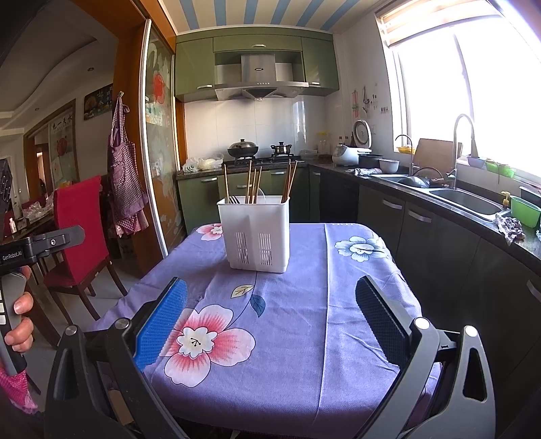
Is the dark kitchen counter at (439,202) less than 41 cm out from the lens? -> No.
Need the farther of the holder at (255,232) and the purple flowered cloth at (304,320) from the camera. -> The holder.
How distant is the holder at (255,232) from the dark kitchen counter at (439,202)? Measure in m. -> 0.707 m.
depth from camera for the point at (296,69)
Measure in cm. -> 193.3 cm.
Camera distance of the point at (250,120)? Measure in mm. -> 2239 mm.
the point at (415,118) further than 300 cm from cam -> No.
